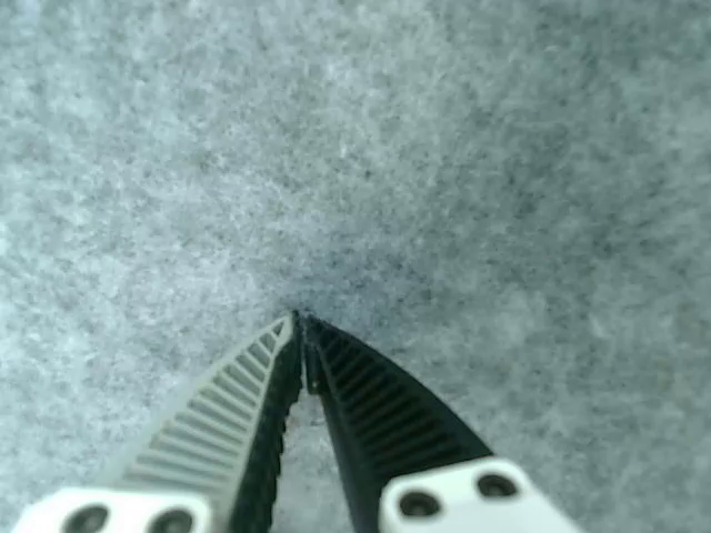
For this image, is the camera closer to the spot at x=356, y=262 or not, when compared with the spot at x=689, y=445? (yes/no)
yes

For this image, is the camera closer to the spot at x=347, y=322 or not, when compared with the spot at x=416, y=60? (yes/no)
no

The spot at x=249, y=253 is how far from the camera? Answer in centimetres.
15 centimeters

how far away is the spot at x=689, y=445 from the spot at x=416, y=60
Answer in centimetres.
16 centimeters

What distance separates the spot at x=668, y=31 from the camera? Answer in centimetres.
13 centimeters

